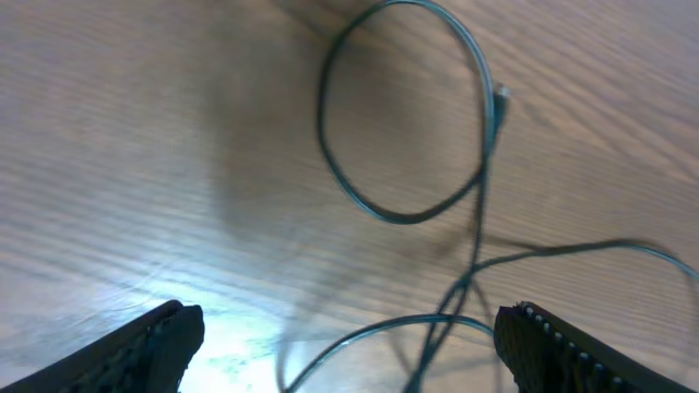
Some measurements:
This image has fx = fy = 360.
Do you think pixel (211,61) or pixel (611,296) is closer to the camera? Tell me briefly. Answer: Pixel (211,61) and pixel (611,296) differ in depth, and the closer of them is pixel (211,61).
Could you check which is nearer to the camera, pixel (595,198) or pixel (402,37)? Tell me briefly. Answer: Depth-wise, of pixel (595,198) and pixel (402,37), the nearer is pixel (402,37).
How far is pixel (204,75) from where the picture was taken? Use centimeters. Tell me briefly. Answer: The distance from the camera to pixel (204,75) is 21.2 cm.
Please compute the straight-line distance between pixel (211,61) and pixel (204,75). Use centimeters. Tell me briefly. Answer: The distance from pixel (211,61) to pixel (204,75) is 1.0 cm.
